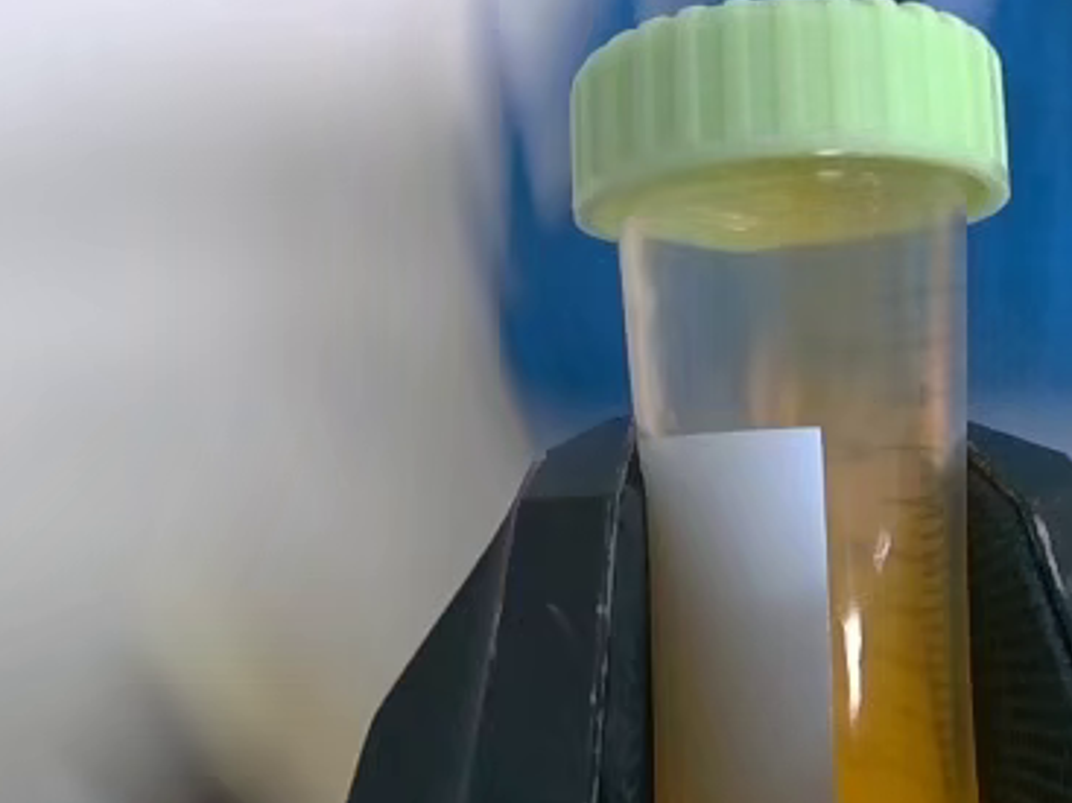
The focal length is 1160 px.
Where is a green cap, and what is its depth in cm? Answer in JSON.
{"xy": [740, 80], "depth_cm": 7.8}
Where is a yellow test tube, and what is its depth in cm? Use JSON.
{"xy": [787, 153], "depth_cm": 7.7}
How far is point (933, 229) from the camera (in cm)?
8.5
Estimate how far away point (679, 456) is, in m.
0.080
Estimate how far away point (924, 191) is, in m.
0.083
